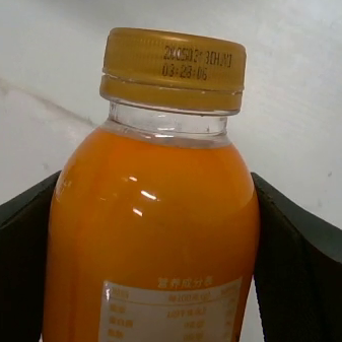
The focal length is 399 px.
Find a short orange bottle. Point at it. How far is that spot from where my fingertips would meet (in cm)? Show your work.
Where the fingertips would meet: pixel (157, 183), depth ≈ 14.9 cm
Short orange bottle: pixel (153, 235), depth ≈ 9.6 cm
Forward = object depth − fingertip depth = 9.6 − 14.9 = -5.3 cm
Right of the fingertips ≈ 0.1 cm
Down from the fingertips ≈ 0.6 cm
Straight-line distance = √(forward² + right² + down²) = √((-5.3)² + 0.1² + 0.6²) = 5.3 cm
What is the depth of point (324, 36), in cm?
27.1
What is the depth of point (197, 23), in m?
0.281
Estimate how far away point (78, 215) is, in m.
0.101
